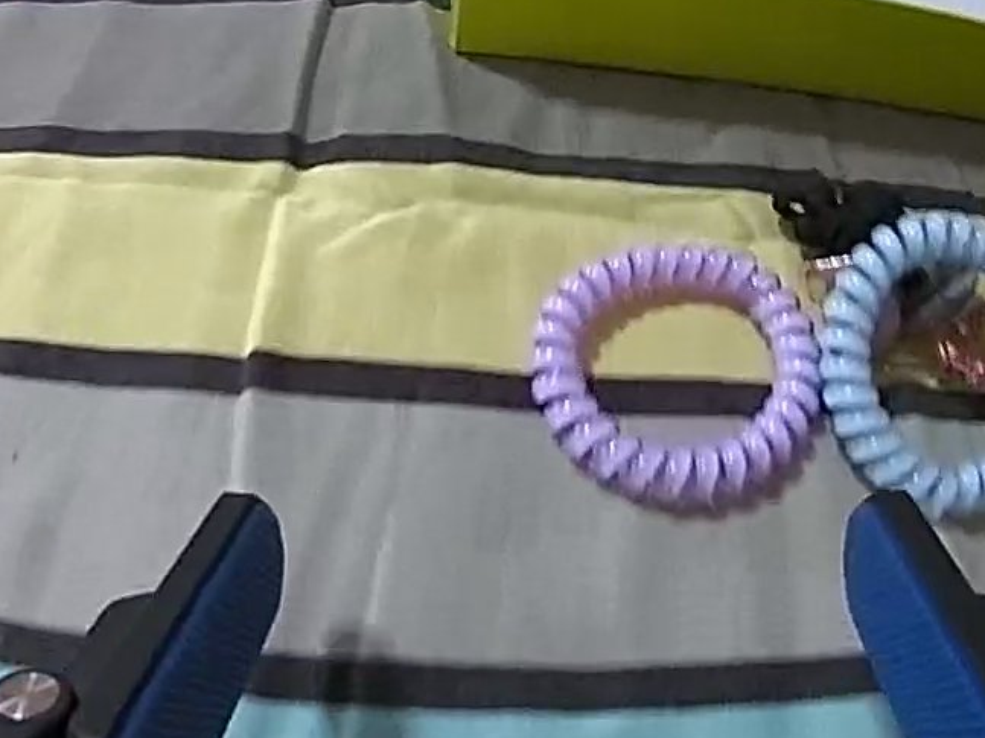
Question: Scanning the image column by column from right to left, which do you reach first, the purple coil @ column 652, row 472 or the blue coil @ column 932, row 238?
Answer: the blue coil

Question: Which vertical line of a 3x3 composition grid lies closer to the cloth @ column 136, row 197: left or right?
Answer: left

Question: If a robot mixed up left and right and fetched what it thought was the right one of the purple coil @ column 652, row 472 and the blue coil @ column 932, row 238 in this image, which would it bring, the purple coil @ column 652, row 472 or the blue coil @ column 932, row 238?
Answer: the purple coil

Question: Would the part of the cloth @ column 136, row 197 survive a crop that discards the left half of the image?
Answer: no

Question: If the photo is revealed on screen with a downward wipe, which of the blue coil @ column 932, row 238 or the purple coil @ column 652, row 472 shows up first?
Answer: the blue coil

